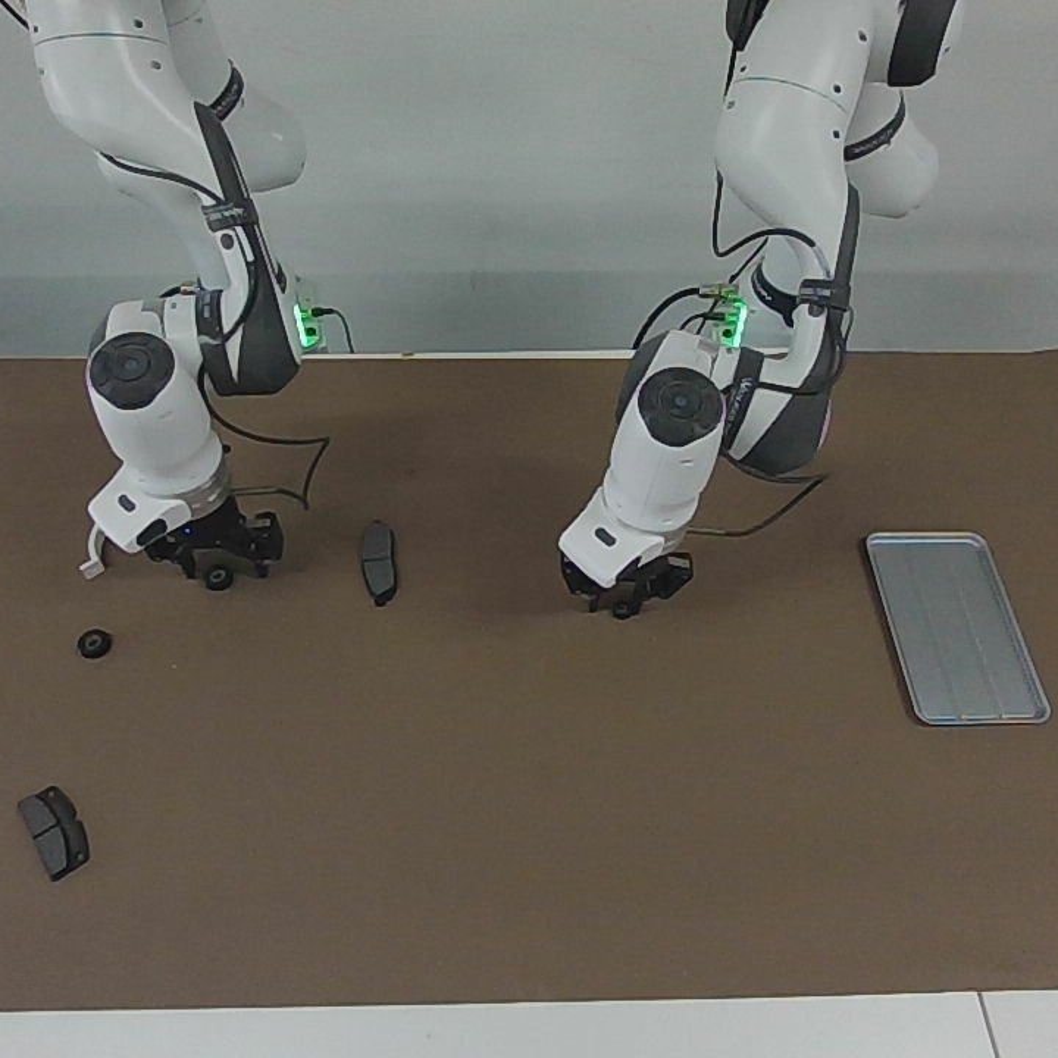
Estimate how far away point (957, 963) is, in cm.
80.2
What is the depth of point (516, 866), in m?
0.85
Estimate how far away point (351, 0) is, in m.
1.46
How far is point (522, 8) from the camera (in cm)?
147.5
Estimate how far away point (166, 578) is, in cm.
102.1
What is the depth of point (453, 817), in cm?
87.2
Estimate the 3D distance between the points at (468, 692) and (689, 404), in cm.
40.4
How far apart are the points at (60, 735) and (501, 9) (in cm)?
127.6
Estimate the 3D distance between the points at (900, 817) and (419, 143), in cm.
137.9
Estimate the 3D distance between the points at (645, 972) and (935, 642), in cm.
47.2
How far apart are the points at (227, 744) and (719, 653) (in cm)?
52.3
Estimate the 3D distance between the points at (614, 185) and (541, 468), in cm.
87.3
